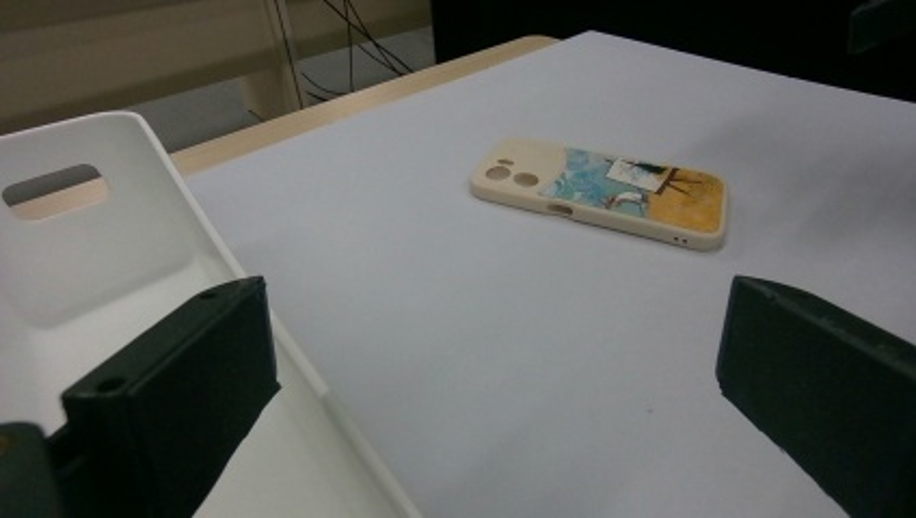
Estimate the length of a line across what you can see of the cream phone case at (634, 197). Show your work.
Physical size ≈ 16.6 cm
Edges: (478, 166), (724, 215)
Apparent size = √((724 - 478)² + (215 - 166)²) = 251 px
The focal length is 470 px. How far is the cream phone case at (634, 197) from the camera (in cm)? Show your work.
Depth = focal length · physical size / apparent size = 470 · 16.6 / 251 = 31.1 cm
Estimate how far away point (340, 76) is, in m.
2.17
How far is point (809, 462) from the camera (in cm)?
7.0
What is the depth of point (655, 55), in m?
0.55
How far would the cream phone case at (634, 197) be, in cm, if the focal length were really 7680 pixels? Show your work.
Depth = focal length · physical size / apparent size = 7680 · 16.6 / 251 = 507.9 cm
